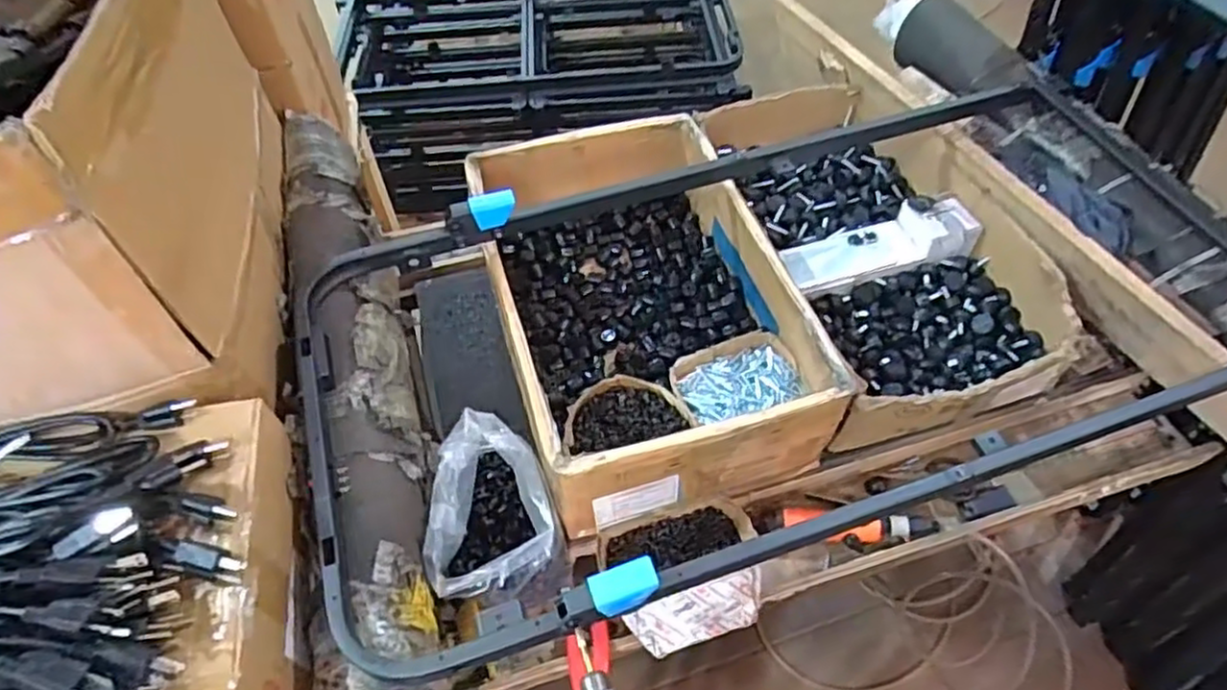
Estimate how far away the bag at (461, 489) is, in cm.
77.6
